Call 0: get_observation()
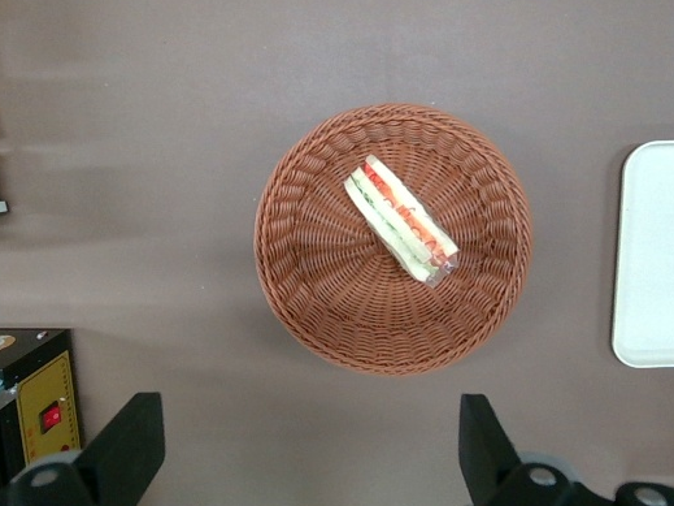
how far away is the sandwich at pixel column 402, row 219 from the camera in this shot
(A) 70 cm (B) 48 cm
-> (B)
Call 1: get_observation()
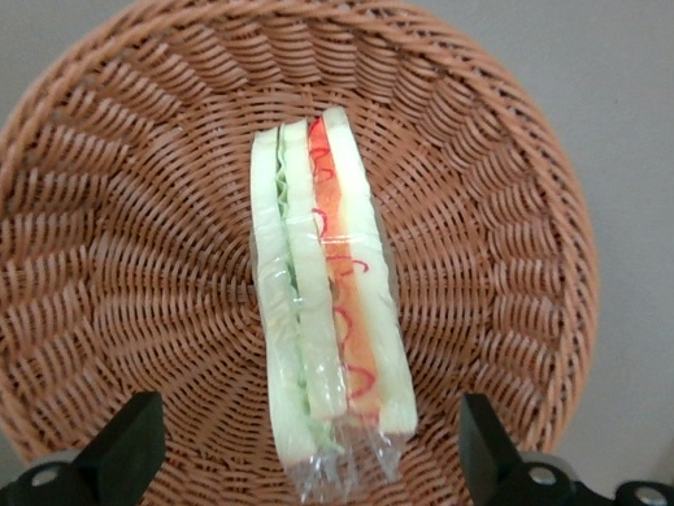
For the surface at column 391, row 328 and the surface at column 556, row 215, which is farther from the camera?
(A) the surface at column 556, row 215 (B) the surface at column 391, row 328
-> (A)
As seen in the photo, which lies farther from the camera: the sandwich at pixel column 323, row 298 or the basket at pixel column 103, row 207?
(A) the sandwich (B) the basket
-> (B)
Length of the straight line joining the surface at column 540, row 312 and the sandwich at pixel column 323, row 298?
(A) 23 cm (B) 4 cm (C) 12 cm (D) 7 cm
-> (C)
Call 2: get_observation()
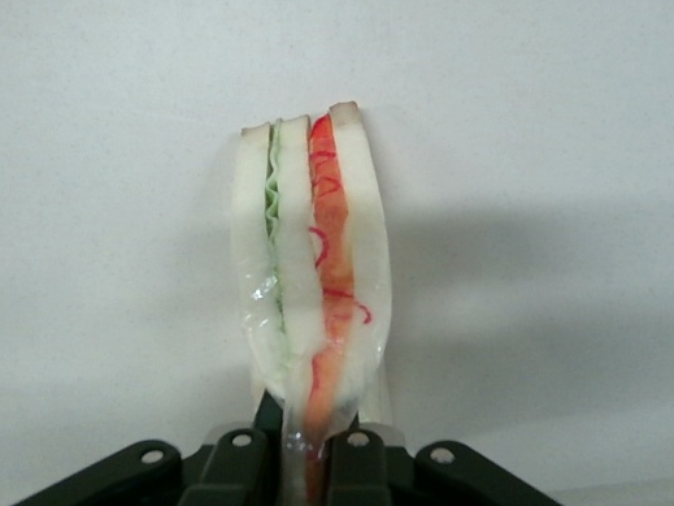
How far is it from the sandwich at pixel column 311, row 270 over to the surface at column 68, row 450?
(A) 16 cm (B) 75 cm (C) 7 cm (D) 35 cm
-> (A)
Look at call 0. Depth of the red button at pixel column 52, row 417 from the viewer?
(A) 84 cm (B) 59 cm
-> (B)
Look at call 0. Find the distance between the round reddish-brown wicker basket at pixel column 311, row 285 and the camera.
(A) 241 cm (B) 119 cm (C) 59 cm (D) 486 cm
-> (C)
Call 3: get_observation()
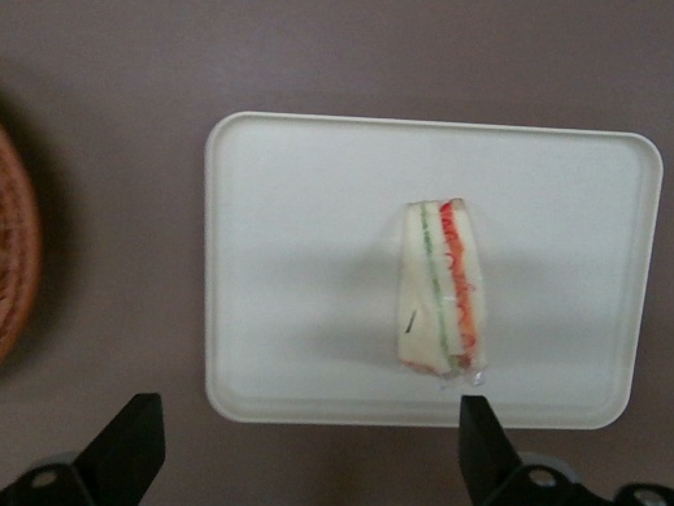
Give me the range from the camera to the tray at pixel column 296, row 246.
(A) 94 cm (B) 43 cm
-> (B)
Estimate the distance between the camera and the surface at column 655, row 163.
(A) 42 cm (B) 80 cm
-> (A)
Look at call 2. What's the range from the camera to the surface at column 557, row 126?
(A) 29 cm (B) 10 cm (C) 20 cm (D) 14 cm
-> (C)
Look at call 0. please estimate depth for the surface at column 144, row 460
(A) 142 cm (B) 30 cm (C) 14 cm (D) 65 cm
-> (C)
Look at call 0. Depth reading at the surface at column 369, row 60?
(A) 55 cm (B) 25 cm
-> (A)
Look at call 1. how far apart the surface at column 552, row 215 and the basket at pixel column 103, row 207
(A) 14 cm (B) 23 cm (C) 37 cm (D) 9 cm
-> (B)
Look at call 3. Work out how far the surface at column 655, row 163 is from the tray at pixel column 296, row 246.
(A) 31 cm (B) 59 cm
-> (A)
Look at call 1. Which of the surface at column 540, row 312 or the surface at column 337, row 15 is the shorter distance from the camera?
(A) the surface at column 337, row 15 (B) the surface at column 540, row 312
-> (A)
